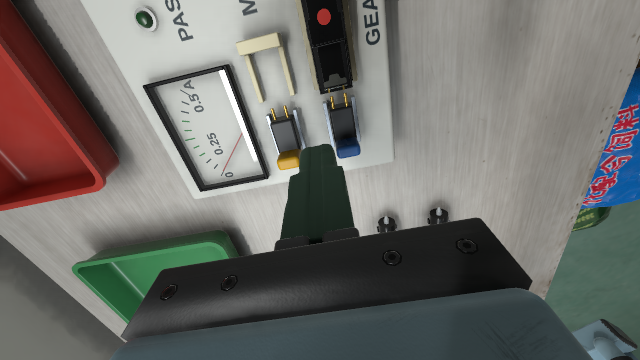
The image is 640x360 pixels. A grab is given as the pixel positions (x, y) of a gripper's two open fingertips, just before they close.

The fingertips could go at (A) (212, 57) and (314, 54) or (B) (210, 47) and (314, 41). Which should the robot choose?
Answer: B

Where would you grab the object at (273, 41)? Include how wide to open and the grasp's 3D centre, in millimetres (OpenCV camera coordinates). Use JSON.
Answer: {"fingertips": [[254, 17], [268, 67]], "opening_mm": 31, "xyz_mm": [-41, -95, 167]}

